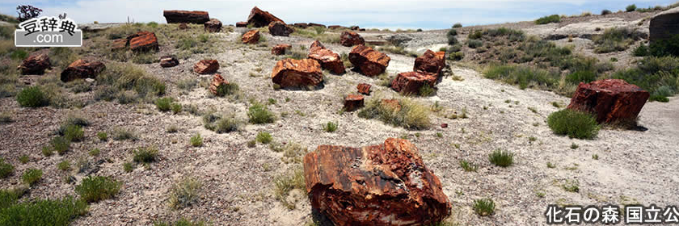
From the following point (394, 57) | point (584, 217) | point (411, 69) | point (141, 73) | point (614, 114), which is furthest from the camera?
point (394, 57)

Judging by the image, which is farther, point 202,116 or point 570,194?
point 202,116

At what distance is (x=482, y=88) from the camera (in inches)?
520

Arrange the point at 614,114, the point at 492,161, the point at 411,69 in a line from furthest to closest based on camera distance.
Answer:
the point at 411,69 → the point at 614,114 → the point at 492,161

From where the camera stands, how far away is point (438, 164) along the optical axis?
6.86 m

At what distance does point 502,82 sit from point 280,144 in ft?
36.9

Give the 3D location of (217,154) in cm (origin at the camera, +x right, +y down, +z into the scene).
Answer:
(-260, 89, 708)

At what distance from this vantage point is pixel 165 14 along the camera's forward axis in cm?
2597

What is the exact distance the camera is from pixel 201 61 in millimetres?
13318

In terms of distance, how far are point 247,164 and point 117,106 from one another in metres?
5.50

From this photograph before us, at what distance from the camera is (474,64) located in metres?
20.4

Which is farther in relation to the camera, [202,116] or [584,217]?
[202,116]

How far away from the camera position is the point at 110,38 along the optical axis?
62.9ft

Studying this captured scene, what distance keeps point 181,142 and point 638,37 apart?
84.0 ft

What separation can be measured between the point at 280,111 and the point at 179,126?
8.75ft

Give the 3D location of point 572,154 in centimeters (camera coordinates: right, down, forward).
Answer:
(516, 92, 718)

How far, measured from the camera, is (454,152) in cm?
743

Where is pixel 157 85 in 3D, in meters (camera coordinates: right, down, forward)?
(-5.89, -0.87, 10.86)

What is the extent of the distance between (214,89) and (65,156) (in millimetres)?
4666

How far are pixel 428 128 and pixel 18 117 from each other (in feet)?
34.2

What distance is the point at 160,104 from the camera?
30.9 ft

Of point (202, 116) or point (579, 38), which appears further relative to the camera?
point (579, 38)

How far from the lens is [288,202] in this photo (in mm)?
5297
